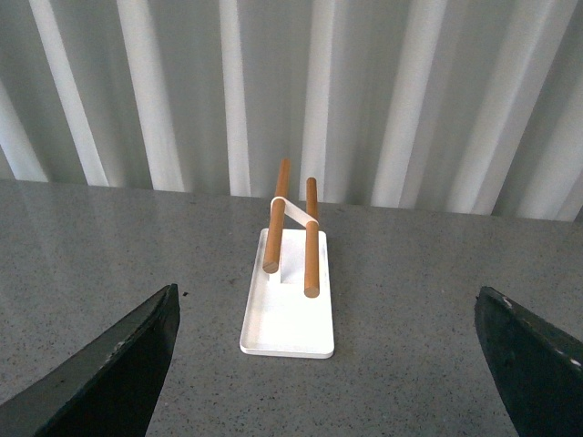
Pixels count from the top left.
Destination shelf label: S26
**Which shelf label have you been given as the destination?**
The destination shelf label is S26.

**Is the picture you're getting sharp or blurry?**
The picture looks sharp, with clear edges on the objects.

**Move the jaws to point at the tray seen at <287, 314>: how far each way in inches? Reply in plain English.**
0.5 inches to the left and 10.1 inches down to line up with the tray seen at <287, 314>.

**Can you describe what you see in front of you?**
I see two brown rods held by a white support on a flat white base, standing on a dark grey floor in front of a pale, pleated backdrop, with dark gripper fingers at both sides.

